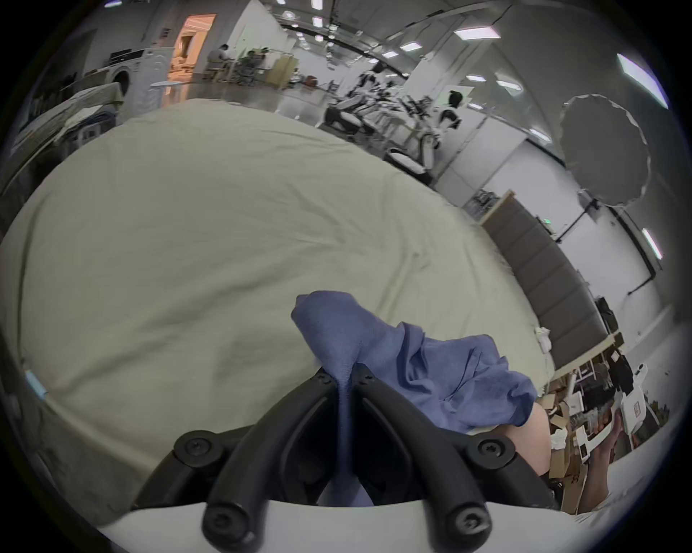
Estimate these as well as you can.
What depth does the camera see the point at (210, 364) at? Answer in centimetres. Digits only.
15.2
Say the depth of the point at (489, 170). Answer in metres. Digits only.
2.187
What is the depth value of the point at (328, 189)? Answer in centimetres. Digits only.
45.4
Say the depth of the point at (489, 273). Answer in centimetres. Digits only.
62.9
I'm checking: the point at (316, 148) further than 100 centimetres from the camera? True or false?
false
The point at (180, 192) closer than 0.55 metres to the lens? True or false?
true
